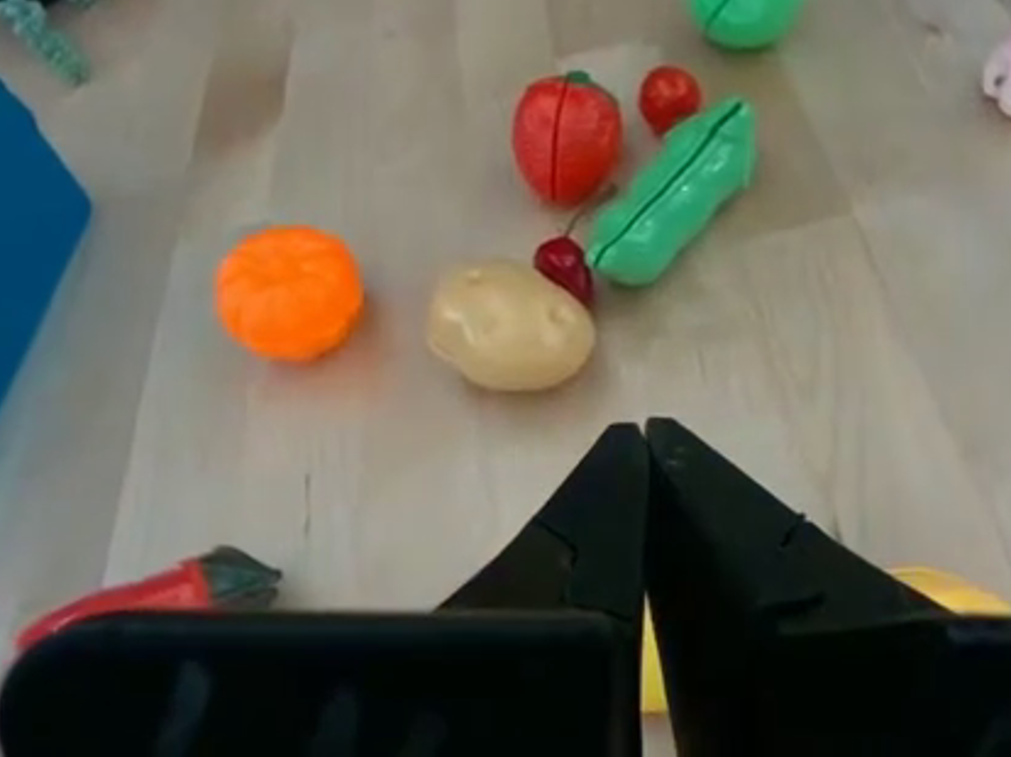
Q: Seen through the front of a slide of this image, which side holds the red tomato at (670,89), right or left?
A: Right
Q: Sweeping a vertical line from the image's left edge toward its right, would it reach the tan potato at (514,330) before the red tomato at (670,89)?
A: Yes
